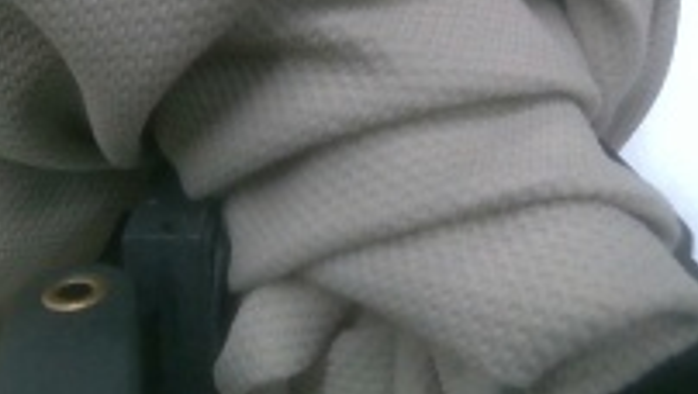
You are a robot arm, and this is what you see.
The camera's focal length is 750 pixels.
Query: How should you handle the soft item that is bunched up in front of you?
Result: Grasp a fold gently but firmly and lift slowly so it doesn't snag or slip.
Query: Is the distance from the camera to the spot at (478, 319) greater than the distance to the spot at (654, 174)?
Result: No
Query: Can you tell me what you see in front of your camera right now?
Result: I see a close-up of bunched, textured grey-beige fabric next to dark parts, one with a brass-coloured ring in it.
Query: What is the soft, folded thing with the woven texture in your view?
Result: A grey-beige cloth
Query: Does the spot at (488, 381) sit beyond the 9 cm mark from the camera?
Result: No
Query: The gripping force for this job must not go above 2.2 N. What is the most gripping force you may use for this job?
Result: I may use at most 2.2 N of gripping force.
